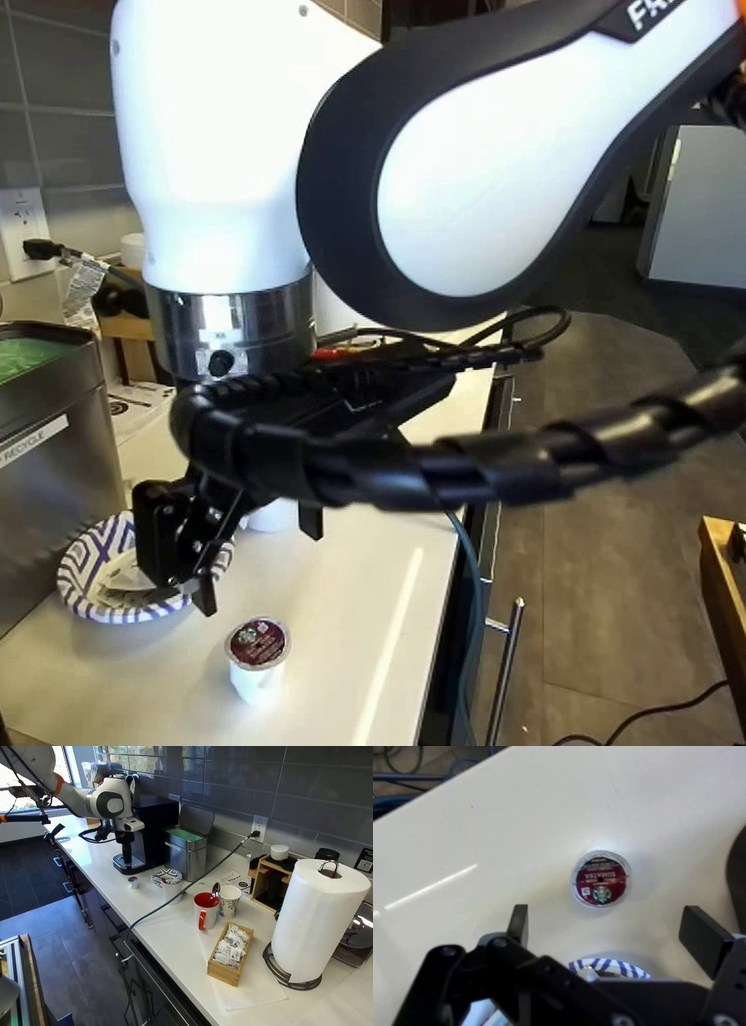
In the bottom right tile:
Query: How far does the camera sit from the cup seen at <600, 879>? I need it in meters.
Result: 0.229 meters
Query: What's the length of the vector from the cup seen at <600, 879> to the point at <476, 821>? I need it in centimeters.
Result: 12.2 centimeters
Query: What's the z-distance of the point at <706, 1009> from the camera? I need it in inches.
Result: 2.9 inches
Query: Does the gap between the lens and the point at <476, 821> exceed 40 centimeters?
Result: No
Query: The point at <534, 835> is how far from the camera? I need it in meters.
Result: 0.258 meters
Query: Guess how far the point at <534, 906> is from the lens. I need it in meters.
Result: 0.285 meters
